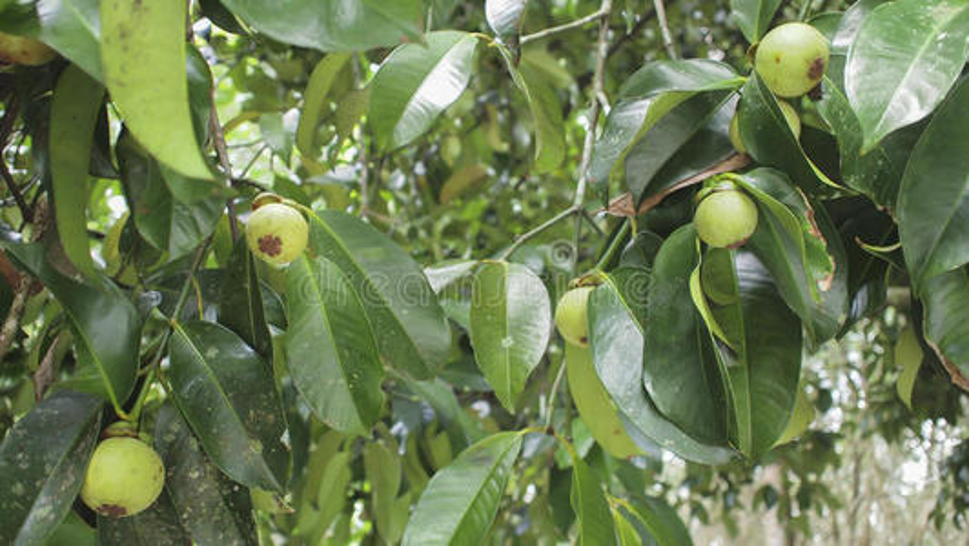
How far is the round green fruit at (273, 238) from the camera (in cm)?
66.6
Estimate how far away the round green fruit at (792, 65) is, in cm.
65.5
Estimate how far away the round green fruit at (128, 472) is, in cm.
59.9
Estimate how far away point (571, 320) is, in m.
0.770
